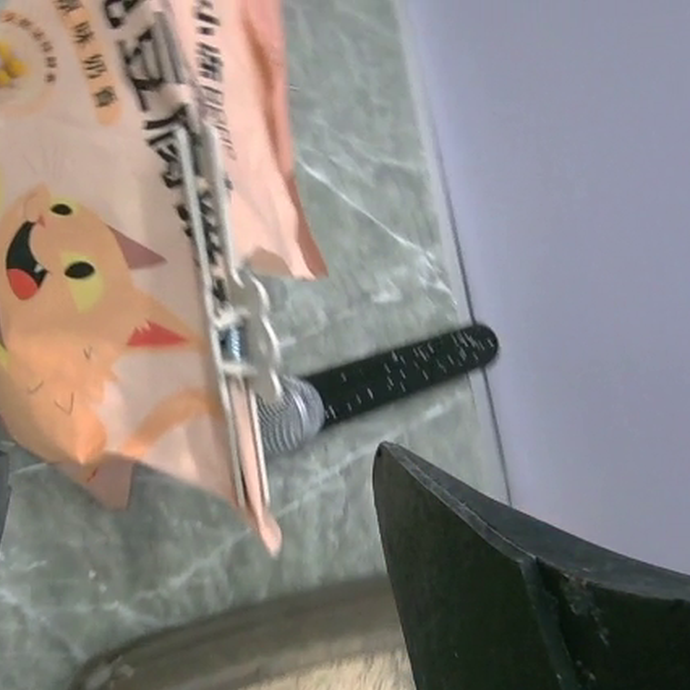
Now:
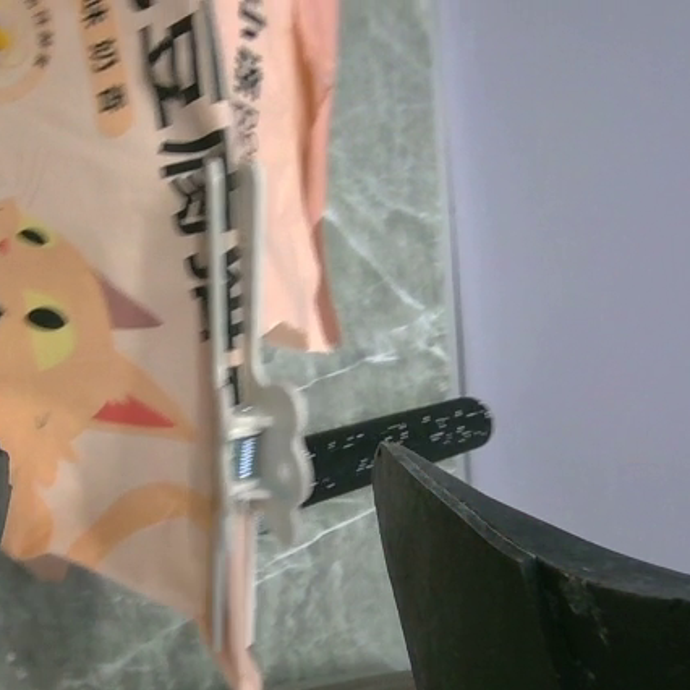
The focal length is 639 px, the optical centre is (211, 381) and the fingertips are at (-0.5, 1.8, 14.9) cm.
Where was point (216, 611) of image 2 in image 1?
[237, 479]
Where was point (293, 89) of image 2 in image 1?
[252, 69]
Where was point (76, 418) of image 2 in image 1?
[113, 346]
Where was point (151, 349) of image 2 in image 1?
[160, 281]
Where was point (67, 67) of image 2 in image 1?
[69, 79]
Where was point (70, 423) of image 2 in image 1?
[109, 351]
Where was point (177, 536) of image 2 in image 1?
[202, 428]
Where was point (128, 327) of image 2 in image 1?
[140, 267]
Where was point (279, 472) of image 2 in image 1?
[259, 348]
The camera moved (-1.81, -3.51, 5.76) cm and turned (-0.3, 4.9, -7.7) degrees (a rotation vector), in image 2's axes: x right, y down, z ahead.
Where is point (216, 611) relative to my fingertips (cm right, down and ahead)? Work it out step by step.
In image 1: (237, 479)
Lens distortion: small
With the camera's turn undone = (237, 479) rotated by (0.3, -4.9, 7.7) degrees = (169, 475)
Disparity in y = 475 - 611 = -136 px
Pixels from centre = 475 - 381 = 94 px
Depth = (focal length * move down - pixels from centre * move ahead) / disparity = (639 * (-3.51) - 94 * 5.76) / (-136) = (-2242.89 - 541.44) / (-136) = -2784.33 / (-136) = 20.5 cm
Right of the camera = (x - centre x) * depth / focal length = (216 - 211) * 20.5 / 639 = 0.2 cm
Down from the camera = (y - centre y) * depth / focal length = (611 - 381) * 20.5 / 639 = 7.4 cm
Offset = (right, down, depth) - fingertips = (0.2, 7.4, 20.5) - (-0.5, 1.8, 14.9) = (0.7, 5.6, 5.6) cm
If I closed now, would that point be between the fingertips? no
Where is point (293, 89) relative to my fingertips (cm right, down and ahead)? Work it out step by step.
In image 1: (252, 69)
Lens distortion: small
With the camera's turn undone = (252, 69) rotated by (0.3, -4.9, 7.7) degrees = (239, 71)
Disparity in x = 239 - 293 = -54 px
Pixels from centre = 239 - 211 = 28 px
Depth = (focal length * move right - pixels from centre * move ahead) / disparity = (639 * (-1.81) - 28 * 5.76) / (-54) = (-1156.59 - 161.28) / (-54) = -1317.87 / (-54) = 24.4 cm
Right of the camera = (x - centre x) * depth / focal length = (293 - 211) * 24.4 / 639 = 3.1 cm
Down from the camera = (y - centre y) * depth / focal length = (89 - 381) * 24.4 / 639 = -11.1 cm
Offset = (right, down, depth) - fingertips = (3.1, -11.1, 24.4) - (-0.5, 1.8, 14.9) = (3.6, -12.9, 9.5) cm
If I closed now, would that point be between the fingertips? no
